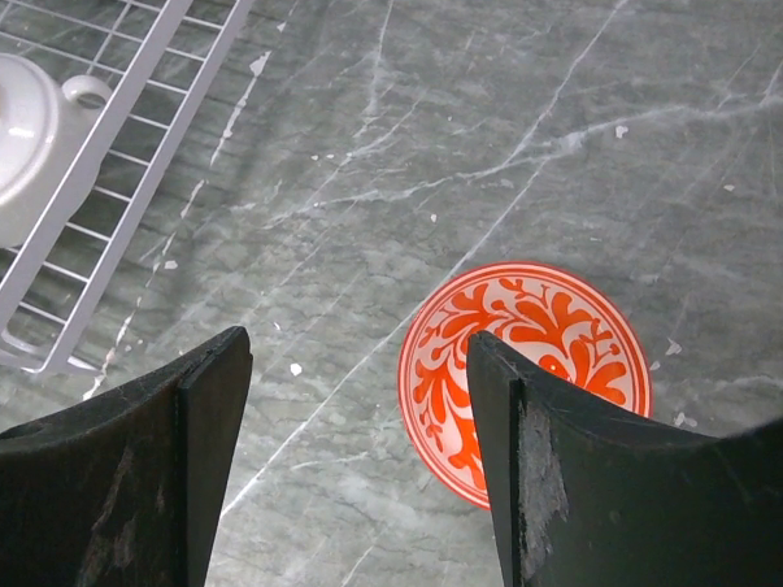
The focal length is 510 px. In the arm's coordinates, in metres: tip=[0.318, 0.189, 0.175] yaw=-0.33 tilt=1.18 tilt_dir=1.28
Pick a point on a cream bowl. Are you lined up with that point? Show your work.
Cream bowl: at (4, 139)
Where the gripper would land, going straight down: (398, 385)
Error right in the picture ≈ -0.199 m
Error up in the picture ≈ 0.117 m
Picture right, in the arm's axes = (cos(yaw), sin(yaw)) = (cos(-0.33), sin(-0.33)) = (0.946, -0.324)
Picture up, in the arm's axes = (-sin(yaw), cos(yaw)) = (0.324, 0.946)
Move = error right × picture right + error up × picture up = -0.199 × (0.946, -0.324) + 0.117 × (0.324, 0.946) = (-0.150, 0.175) m
Goal = tip + move = (0.318, 0.189) + (-0.150, 0.175) = (0.168, 0.364) m
Length of the move = √((-0.150)² + 0.175²) = 0.230 m
Lined up (within 0.02 m)? 0.230 ≥ 0.02, so no
